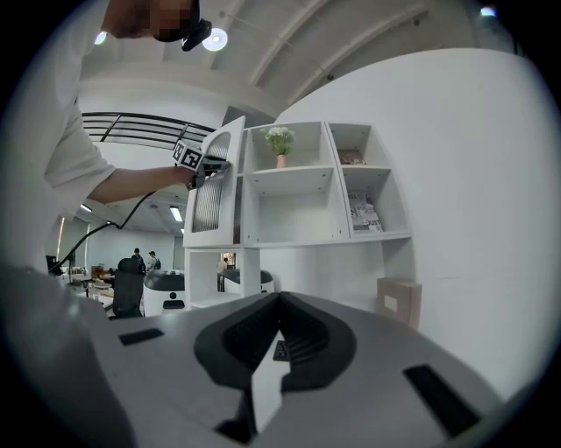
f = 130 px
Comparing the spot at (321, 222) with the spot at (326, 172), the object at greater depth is the spot at (321, 222).
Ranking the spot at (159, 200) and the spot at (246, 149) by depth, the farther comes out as the spot at (159, 200).
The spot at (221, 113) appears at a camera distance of 2.504 m.
